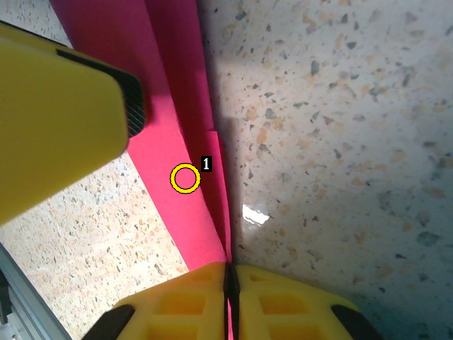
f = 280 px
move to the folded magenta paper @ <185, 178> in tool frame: 0.6 inches left; 1.2 inches up; 0.5 inches forward
